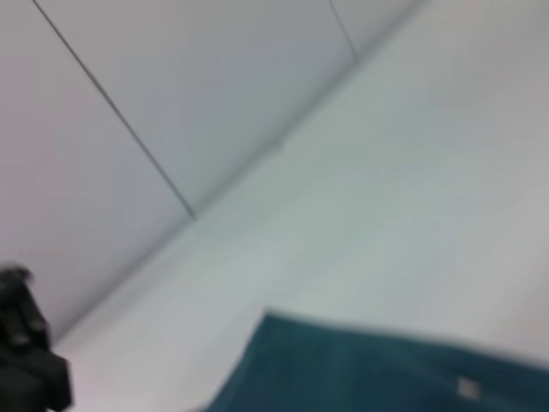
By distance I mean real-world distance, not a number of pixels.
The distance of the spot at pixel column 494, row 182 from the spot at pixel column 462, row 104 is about 165 millimeters.
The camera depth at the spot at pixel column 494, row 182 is 427 millimeters.
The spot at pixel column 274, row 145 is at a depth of 806 millimeters.
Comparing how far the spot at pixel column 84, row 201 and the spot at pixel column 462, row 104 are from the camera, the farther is the spot at pixel column 84, row 201.
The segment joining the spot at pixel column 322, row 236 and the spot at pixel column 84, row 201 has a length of 330 millimeters.
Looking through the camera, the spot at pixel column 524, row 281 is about 331 millimeters away.
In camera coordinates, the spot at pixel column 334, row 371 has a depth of 339 millimeters.
